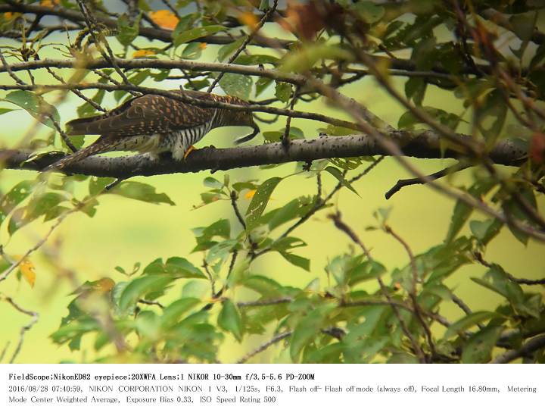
What's the distance from my viewpoint to the surface at (x=295, y=151)?

Maybe 111.2 cm.

am i right that the bird at (x=156, y=126) is further from camera than the surface at (x=424, y=148)

yes

In three-dimensional space, how far apart are the surface at (x=424, y=148) and the bird at (x=156, y=126)?

Just about 48.9 cm.

How far back from the lens is the surface at (x=8, y=210)?

It's roughly 110.7 cm from the lens.

Roughly how far is the surface at (x=264, y=217) from the surface at (x=295, y=151) in the actual scene?

It's about 9.2 cm.

depth from camera for the surface at (x=264, y=217)

Somewhere near 107.4 cm.

